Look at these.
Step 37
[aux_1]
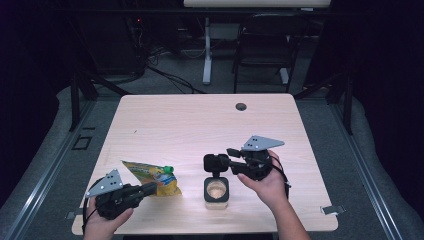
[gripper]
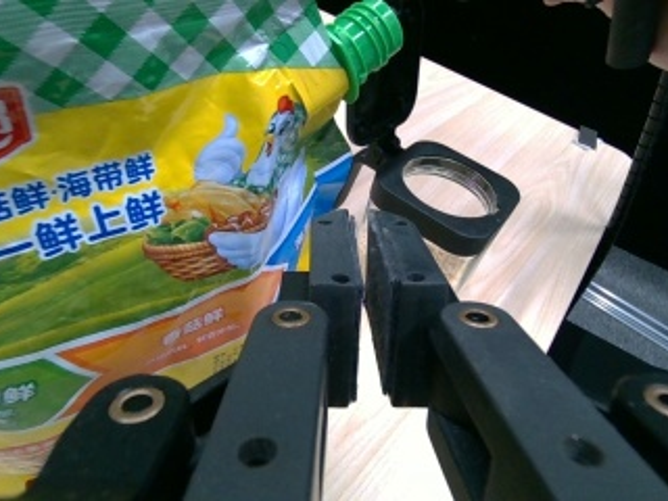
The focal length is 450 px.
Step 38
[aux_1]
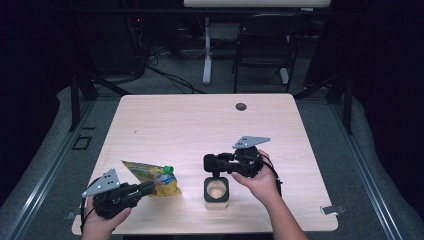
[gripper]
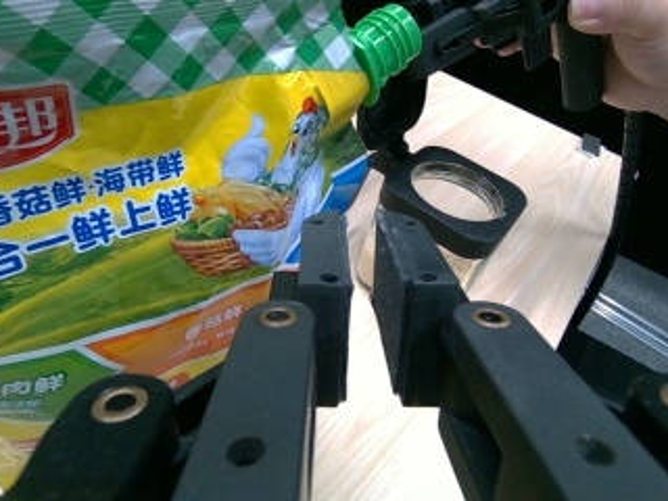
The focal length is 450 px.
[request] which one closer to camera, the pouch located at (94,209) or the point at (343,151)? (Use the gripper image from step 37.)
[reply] pouch located at (94,209)
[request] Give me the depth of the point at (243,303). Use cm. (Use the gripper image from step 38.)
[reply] 13.3
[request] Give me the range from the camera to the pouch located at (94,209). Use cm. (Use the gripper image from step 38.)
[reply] 9.2
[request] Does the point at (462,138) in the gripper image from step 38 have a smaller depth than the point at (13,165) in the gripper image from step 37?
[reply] no
